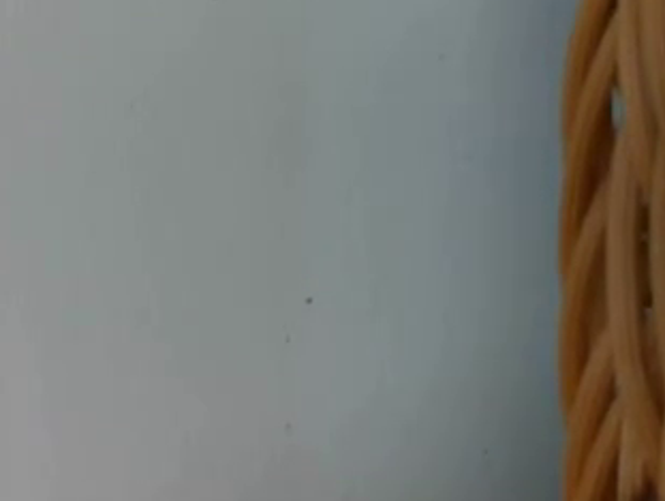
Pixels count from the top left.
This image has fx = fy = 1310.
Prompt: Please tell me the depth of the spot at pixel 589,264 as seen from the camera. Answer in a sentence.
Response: The camera is separated from the spot at pixel 589,264 by 15.9 cm.

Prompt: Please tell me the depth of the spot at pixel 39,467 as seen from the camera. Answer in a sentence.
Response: The camera is separated from the spot at pixel 39,467 by 18.5 cm.

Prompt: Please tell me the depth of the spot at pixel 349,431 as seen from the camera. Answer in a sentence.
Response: The camera is separated from the spot at pixel 349,431 by 22.2 cm.

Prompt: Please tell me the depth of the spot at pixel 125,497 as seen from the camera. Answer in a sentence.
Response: The camera is separated from the spot at pixel 125,497 by 19.5 cm.

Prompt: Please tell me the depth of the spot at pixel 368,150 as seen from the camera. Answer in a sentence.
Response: The camera is separated from the spot at pixel 368,150 by 22.1 cm.

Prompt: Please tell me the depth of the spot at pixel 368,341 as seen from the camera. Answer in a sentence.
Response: The camera is separated from the spot at pixel 368,341 by 22.4 cm.

